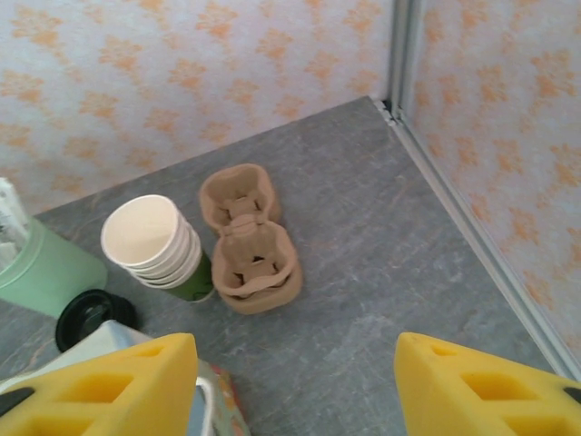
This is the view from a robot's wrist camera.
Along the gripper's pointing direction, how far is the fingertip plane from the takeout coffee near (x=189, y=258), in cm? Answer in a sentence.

Depth-wise, along the approach, the takeout coffee near (x=189, y=258) lies in front of the fingers by 28.4 centimeters.

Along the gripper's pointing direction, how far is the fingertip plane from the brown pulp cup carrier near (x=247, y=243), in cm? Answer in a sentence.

Depth-wise, along the approach, the brown pulp cup carrier near (x=247, y=243) lies in front of the fingers by 33.8 centimeters.

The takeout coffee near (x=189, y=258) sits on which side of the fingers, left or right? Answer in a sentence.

The takeout coffee near (x=189, y=258) is positioned to the gripper's left.

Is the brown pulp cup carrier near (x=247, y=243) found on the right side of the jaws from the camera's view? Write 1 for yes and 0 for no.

0

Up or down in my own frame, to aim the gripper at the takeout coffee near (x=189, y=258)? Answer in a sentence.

In the gripper's frame, the vertical direction toward the takeout coffee near (x=189, y=258) is down.

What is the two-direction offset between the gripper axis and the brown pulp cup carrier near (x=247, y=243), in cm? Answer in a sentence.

The in-plane displacement from the gripper axis to the brown pulp cup carrier near (x=247, y=243) amounts to 6.3 centimeters to the left and 16.8 centimeters down.

